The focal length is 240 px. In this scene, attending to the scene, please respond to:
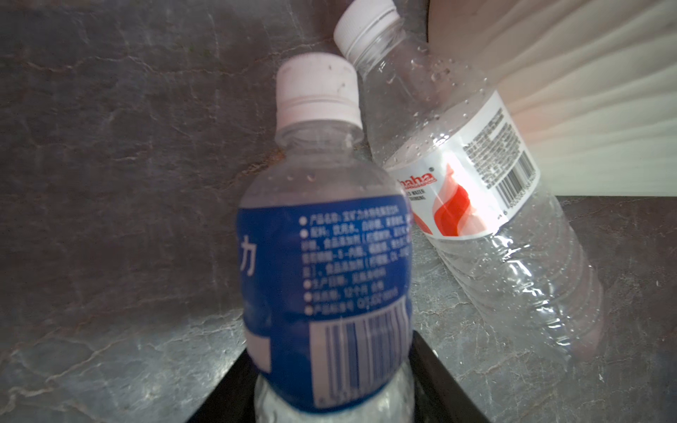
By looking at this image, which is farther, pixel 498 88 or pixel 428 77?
pixel 498 88

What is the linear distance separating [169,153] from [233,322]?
90 mm

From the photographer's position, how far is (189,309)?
0.408ft

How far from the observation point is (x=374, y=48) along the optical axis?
0.117 meters

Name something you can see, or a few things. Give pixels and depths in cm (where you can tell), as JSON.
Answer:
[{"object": "red-and-white-labelled bottle", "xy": [476, 201], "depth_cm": 11.3}, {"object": "blue-labelled bottle", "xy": [326, 263]}]

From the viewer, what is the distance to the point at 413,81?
115mm

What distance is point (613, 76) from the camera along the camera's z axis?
0.097 meters

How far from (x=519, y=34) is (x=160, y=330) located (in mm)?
226

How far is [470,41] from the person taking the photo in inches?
5.59

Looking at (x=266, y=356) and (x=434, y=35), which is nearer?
(x=266, y=356)

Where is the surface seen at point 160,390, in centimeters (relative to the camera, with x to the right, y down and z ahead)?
(-8.9, 8.5, 12.0)

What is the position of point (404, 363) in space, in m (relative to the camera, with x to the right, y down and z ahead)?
(0.021, 0.044, 0.073)

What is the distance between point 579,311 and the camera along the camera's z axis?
0.133 metres

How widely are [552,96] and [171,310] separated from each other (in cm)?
21.5

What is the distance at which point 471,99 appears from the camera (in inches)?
4.30

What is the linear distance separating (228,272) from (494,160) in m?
0.145

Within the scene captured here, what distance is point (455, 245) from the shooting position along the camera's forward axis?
13.5 centimetres

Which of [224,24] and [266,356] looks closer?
[266,356]
